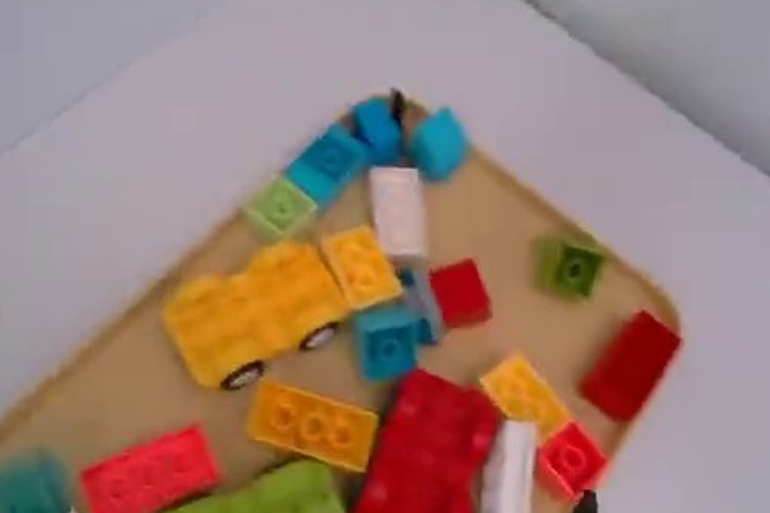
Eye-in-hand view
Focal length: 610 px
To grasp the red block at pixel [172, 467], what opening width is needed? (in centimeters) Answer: About 3.4cm across.
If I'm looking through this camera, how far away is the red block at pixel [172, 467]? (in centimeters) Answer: The camera is 31.1cm from the red block at pixel [172, 467].
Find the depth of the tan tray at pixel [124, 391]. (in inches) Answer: Maybe 13.2in.
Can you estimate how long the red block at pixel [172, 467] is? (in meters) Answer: That's around 0.063m.
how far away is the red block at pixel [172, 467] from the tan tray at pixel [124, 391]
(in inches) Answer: They're about 2.2in apart.
